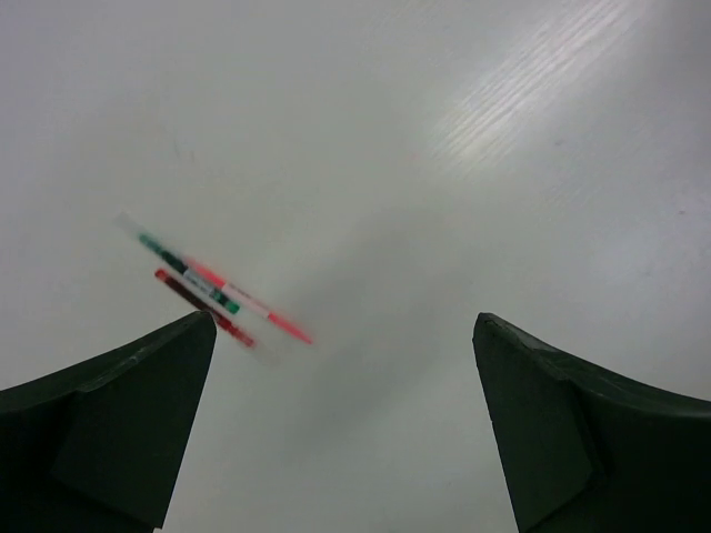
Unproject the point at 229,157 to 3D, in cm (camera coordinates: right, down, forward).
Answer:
(-11.1, -9.9, 37.1)

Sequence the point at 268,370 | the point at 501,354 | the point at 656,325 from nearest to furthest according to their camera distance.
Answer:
the point at 501,354 → the point at 656,325 → the point at 268,370

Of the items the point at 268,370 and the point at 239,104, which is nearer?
the point at 239,104

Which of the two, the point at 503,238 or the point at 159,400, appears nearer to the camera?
the point at 159,400

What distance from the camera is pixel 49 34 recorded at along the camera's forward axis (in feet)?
1.237

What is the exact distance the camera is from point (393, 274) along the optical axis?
36.7 centimetres

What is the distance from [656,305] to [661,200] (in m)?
0.082

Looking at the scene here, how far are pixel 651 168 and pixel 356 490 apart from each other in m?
0.372

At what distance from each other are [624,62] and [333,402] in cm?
35.7

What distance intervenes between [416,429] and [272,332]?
0.156 m

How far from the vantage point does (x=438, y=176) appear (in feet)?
1.134

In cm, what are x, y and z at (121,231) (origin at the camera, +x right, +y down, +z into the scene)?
(-22.1, -3.8, 40.1)

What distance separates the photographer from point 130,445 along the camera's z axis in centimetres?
9.6

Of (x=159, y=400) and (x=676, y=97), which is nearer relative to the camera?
(x=159, y=400)

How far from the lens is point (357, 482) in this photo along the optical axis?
41.1 cm

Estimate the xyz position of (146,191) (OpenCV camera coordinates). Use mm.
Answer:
(-192, -73, 390)

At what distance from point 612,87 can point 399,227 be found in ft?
0.611

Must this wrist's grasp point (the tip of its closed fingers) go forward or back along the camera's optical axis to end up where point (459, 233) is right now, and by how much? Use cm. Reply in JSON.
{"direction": "forward", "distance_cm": 20.2}

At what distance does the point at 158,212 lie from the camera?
0.392 m

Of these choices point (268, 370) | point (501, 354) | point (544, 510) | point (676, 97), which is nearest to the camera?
point (544, 510)

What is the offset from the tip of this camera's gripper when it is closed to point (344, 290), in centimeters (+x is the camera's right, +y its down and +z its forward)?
(-0.6, -0.1, 22.7)

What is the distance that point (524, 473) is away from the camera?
0.344ft

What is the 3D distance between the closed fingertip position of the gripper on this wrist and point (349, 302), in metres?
0.229

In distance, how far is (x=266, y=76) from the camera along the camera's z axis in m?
0.353

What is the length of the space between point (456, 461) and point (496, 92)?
0.314m

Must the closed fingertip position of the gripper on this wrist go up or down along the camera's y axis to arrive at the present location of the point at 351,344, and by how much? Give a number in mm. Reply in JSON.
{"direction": "down", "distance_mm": 48}

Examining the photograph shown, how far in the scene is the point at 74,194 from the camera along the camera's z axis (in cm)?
40.2
